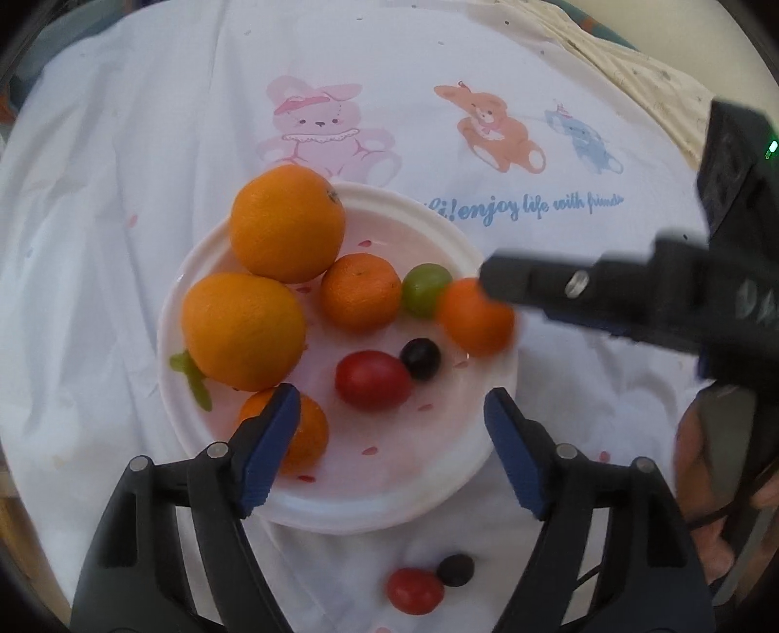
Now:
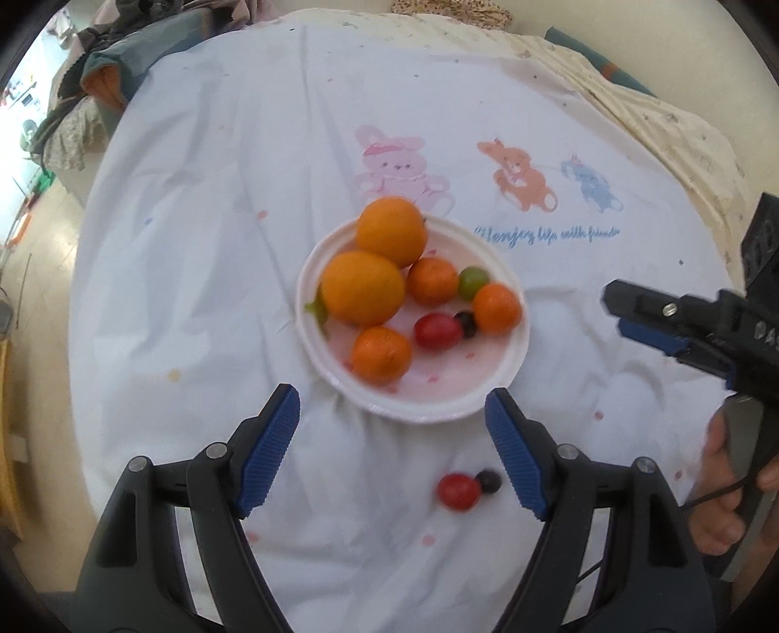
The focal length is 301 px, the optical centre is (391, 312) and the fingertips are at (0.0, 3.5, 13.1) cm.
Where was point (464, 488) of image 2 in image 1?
[422, 588]
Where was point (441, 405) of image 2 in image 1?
[384, 498]
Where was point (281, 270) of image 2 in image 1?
[147, 302]
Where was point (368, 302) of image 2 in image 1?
[243, 353]
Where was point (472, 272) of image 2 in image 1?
[424, 273]
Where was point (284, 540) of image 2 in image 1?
out of view
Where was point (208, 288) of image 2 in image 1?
[73, 340]
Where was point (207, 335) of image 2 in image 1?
[77, 407]
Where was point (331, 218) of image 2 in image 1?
[216, 209]
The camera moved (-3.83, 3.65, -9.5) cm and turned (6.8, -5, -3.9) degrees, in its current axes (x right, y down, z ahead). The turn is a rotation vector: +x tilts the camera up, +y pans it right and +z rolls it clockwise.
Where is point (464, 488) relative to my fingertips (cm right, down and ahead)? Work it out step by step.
Match in image 1: (422, 588)
Lens distortion: too large to triangulate
Depth ≈ 18.3 cm
Right of the camera ≈ 5.2 cm
Down from the camera ≈ 12.5 cm
Offset = (right, down, depth) - fingertips = (5.2, 12.5, 18.3) - (0.0, 3.5, 13.1) = (5.2, 9.0, 5.2) cm
Between the fingers? no
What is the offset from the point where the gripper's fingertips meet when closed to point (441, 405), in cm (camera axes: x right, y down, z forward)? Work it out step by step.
Match in image 1: (384, 498)
Lens distortion: too large to triangulate
Depth ≈ 21.0 cm
Right of the camera ≈ 3.7 cm
Down from the camera ≈ 6.8 cm
Offset = (right, down, depth) - fingertips = (3.7, 6.8, 21.0) - (0.0, 3.5, 13.1) = (3.7, 3.3, 7.9) cm
Between the fingers? no
